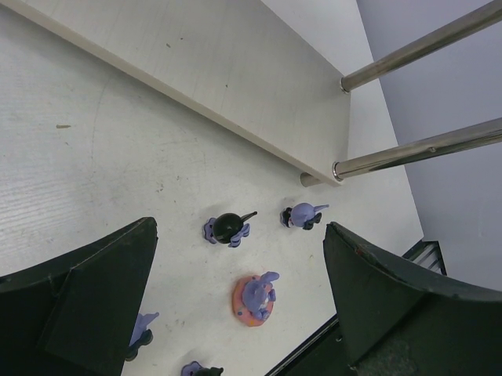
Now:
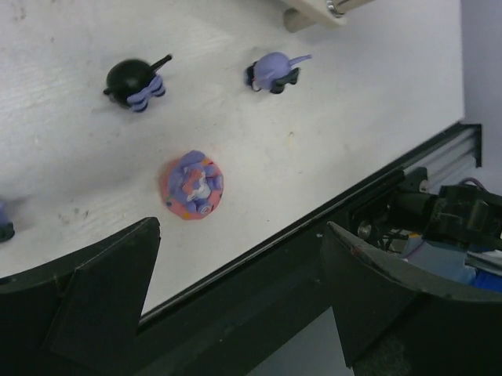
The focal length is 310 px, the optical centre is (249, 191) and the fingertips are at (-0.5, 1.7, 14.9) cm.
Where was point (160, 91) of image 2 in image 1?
[247, 233]
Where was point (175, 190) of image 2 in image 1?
[249, 301]
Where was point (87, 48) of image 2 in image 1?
[192, 205]
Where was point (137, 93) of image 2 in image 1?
[235, 235]
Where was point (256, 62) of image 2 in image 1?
[289, 208]
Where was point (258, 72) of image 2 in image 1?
[295, 216]
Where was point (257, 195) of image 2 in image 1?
[293, 305]
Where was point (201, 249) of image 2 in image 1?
[257, 353]
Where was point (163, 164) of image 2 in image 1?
[232, 283]
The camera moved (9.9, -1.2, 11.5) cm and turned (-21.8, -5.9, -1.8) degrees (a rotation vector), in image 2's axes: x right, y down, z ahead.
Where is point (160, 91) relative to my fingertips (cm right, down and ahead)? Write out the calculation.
Same point in image 1: (247, 233)
Lens distortion: small
Corrected for the turn = (247, 233) rotated by (21.8, 5.9, 1.8) degrees = (280, 113)
Parallax in x = 280 - 160 = 120 px
Pixels from centre = 280 - 249 = 31 px
Depth = (focal length * move right - pixels from centre * move ahead) / parallax = (310 * 9.9 - 31 * 11.5) / 120 = (3069 - 356.5) / 120 = 2712.5 / 120 = 22.6 cm
Right of the camera = (x - centre x) * depth / focal length = (160 - 249) * 22.6 / 310 = -6.5 cm
Down from the camera = (y - centre y) * depth / focal length = (91 - 191) * 22.6 / 310 = -7.3 cm
From the fingertips = (right, down, depth) - fingertips = (-6.5, -7.3, 22.6) - (-0.5, 1.7, 14.9) = (-6.0, -9.0, 7.7) cm
Is that point where the fingertips would close? no
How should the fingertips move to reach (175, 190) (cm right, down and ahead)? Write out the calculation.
Same point in image 1: (249, 301)
Lens distortion: small
Corrected for the turn = (249, 301) rotated by (21.8, 5.9, 1.8) degrees = (279, 179)
Parallax in x = 279 - 175 = 104 px
Pixels from centre = 279 - 249 = 30 px
Depth = (focal length * move right - pixels from centre * move ahead) / parallax = (310 * 9.9 - 30 * 11.5) / 104 = (3069 - 345) / 104 = 2724 / 104 = 26.2 cm
Right of the camera = (x - centre x) * depth / focal length = (175 - 249) * 26.2 / 310 = -6.3 cm
Down from the camera = (y - centre y) * depth / focal length = (190 - 191) * 26.2 / 310 = -0.1 cm
From the fingertips = (right, down, depth) - fingertips = (-6.3, -0.1, 26.2) - (-0.5, 1.7, 14.9) = (-5.8, -1.8, 11.3) cm
Is that point where the fingertips would close? no
